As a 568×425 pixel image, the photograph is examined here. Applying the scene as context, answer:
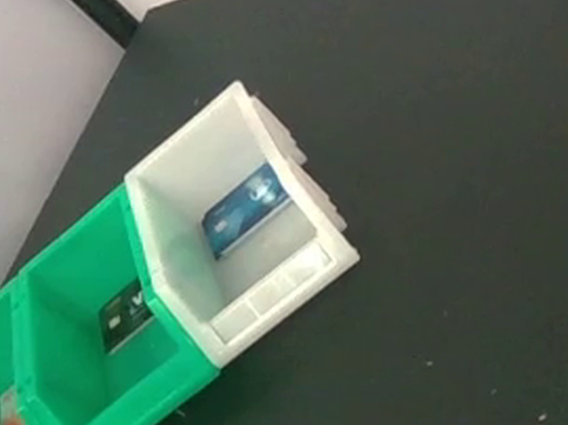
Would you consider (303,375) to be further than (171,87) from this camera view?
No

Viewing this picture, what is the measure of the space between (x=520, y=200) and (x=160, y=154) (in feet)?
0.917

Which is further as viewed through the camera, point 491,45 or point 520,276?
point 491,45

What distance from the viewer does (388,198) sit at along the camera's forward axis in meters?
0.583

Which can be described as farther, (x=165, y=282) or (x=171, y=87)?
(x=171, y=87)

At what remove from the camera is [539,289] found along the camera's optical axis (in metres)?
0.469

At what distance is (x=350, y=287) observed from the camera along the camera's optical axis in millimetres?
560

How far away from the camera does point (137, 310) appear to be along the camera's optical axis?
26.72 inches

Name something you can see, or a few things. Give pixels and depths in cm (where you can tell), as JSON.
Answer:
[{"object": "red card", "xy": [11, 415]}, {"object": "blue card", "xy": [245, 209], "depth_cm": 66.0}, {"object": "dark card", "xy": [127, 316], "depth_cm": 68.5}]

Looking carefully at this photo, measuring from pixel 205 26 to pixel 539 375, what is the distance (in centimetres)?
59.5

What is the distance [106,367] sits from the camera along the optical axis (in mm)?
664

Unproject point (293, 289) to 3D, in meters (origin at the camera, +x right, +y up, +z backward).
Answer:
(0.006, -0.049, -0.536)

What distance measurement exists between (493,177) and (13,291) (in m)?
0.385

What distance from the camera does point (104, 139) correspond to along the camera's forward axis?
2.970ft

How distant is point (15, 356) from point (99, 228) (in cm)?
11.8

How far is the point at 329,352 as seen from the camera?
540 mm

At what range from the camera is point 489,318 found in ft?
1.573

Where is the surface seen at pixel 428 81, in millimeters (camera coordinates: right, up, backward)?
(111, 101, -627)
